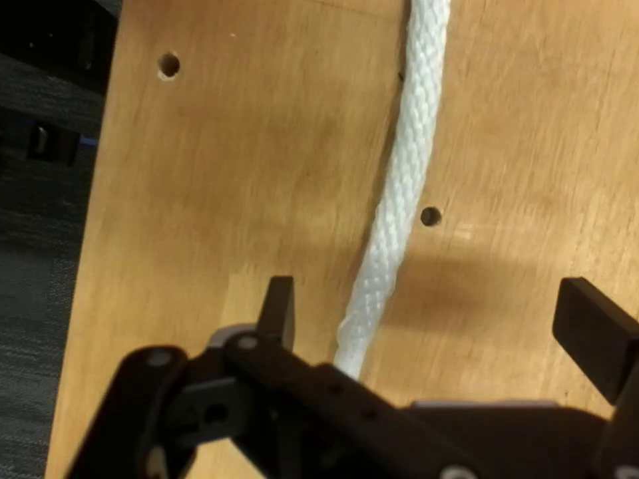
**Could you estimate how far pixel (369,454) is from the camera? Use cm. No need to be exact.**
7

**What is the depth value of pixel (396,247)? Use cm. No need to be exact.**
21

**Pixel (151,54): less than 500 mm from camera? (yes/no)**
Yes.

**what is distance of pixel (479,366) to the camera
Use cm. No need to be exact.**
23

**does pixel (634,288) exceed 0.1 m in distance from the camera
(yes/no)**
Yes.

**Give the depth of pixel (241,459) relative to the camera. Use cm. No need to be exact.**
23

